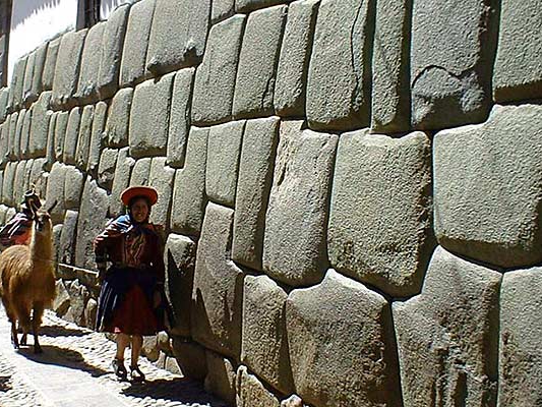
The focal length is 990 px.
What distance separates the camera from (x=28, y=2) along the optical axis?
10.9 meters

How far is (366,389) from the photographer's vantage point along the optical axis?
405 centimetres

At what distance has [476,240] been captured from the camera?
3391 millimetres

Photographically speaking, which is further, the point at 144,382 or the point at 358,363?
the point at 144,382

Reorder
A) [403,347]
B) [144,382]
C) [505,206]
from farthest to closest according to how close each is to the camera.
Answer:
[144,382], [403,347], [505,206]

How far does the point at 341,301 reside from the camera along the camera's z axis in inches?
167

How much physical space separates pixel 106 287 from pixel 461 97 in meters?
3.21

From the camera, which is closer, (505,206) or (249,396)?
(505,206)

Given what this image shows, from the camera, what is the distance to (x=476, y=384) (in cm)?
339

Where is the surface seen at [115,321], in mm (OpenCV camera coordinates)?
(-947, 716, 6014)

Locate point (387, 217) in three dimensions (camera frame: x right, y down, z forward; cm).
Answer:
(46, 5, 393)

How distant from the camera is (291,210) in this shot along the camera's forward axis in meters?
4.73

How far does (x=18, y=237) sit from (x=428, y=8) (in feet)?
17.1

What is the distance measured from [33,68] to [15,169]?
3.69 ft

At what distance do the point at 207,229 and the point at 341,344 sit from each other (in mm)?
1705

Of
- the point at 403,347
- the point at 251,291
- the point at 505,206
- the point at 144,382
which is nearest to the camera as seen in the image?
the point at 505,206

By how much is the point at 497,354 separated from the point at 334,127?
1451mm

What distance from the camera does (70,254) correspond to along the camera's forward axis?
8.44 metres

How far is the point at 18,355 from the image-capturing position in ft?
23.9

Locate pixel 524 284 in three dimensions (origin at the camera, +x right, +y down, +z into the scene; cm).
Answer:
(79, 25, 316)

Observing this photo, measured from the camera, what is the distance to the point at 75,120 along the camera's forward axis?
8.70 metres

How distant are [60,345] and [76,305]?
839 mm

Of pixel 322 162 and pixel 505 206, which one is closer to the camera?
pixel 505 206
